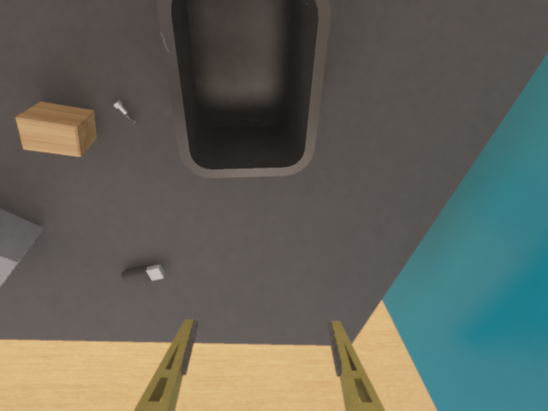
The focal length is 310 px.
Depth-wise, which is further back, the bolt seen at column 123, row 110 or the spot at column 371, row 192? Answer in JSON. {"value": "spot at column 371, row 192"}
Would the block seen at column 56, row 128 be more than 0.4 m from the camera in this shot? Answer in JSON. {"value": false}
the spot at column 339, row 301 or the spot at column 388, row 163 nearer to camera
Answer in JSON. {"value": "spot at column 388, row 163"}
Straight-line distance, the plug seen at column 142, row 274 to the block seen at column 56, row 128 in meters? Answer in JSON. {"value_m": 0.201}
